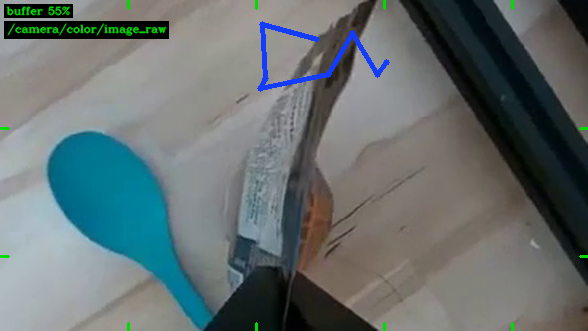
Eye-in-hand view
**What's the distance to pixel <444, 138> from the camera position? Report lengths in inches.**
approximately 8.7 inches

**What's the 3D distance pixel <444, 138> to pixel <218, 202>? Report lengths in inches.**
approximately 3.8 inches

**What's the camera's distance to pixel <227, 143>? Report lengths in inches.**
approximately 8.2 inches

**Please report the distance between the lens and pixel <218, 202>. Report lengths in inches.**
approximately 8.1 inches

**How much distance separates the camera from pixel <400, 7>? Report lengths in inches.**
approximately 8.7 inches

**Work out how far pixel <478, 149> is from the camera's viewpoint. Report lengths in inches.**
approximately 8.8 inches

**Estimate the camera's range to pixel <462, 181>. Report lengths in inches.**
approximately 8.7 inches

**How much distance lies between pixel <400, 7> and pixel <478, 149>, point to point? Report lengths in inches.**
approximately 2.6 inches

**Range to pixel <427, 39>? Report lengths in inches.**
approximately 8.7 inches

